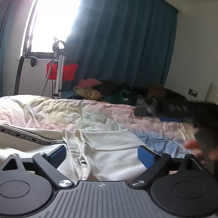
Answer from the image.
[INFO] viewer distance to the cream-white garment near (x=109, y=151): 371 millimetres
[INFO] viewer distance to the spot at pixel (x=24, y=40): 1396 millimetres
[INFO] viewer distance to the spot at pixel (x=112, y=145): 399 millimetres
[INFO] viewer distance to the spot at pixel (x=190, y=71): 1627 millimetres
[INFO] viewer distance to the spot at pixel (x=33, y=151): 294 millimetres
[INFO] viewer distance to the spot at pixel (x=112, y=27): 1608 millimetres
